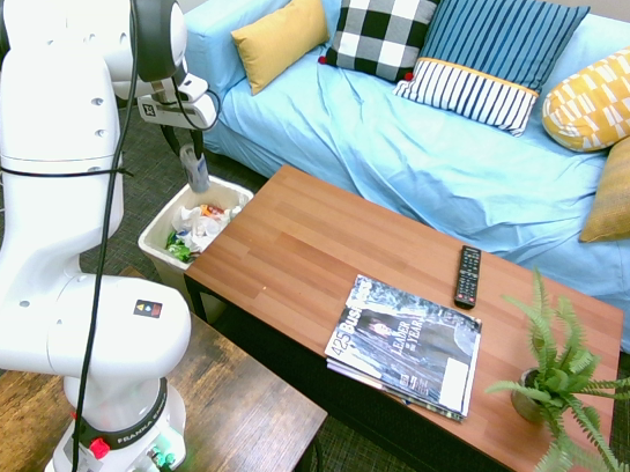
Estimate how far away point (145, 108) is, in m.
1.07
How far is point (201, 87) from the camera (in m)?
0.99
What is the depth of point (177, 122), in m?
1.05
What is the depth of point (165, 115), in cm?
105.3
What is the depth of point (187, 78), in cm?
99.7
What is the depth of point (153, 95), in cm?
99.3
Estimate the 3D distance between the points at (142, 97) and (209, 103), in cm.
16.6
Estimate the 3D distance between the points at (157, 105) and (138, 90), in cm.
17.5
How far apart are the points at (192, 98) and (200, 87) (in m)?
0.04
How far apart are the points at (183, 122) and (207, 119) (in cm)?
6.9
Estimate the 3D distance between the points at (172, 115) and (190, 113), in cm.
5.2
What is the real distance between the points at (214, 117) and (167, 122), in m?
0.12
